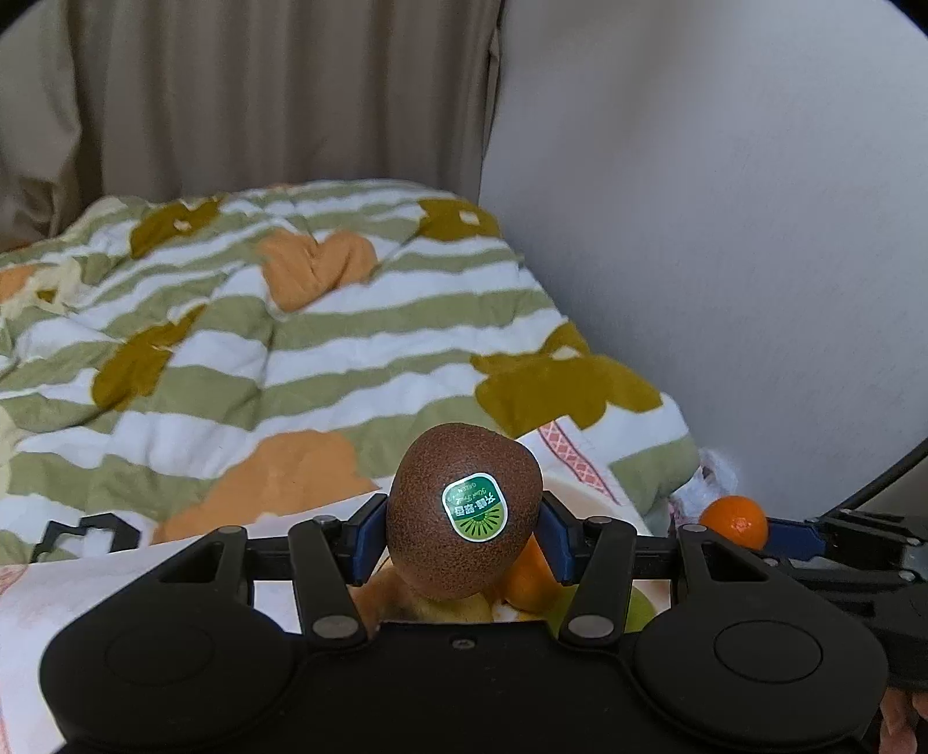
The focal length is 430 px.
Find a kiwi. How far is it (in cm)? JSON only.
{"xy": [465, 496], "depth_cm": 12.6}
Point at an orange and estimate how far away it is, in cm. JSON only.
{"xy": [736, 517], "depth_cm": 16.7}
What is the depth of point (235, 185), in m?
0.973
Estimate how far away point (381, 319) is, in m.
0.657
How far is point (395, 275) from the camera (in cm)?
71.9
